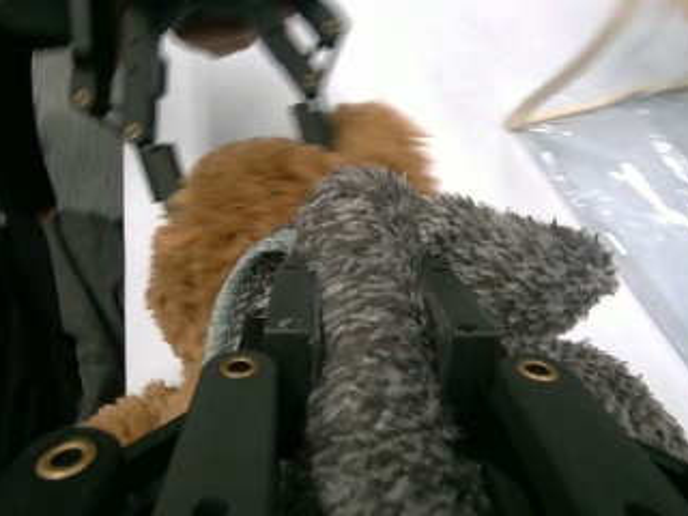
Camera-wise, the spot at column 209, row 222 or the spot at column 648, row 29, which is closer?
the spot at column 209, row 222
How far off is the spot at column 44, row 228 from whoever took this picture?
0.390 meters
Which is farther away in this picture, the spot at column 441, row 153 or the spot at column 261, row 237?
the spot at column 441, row 153
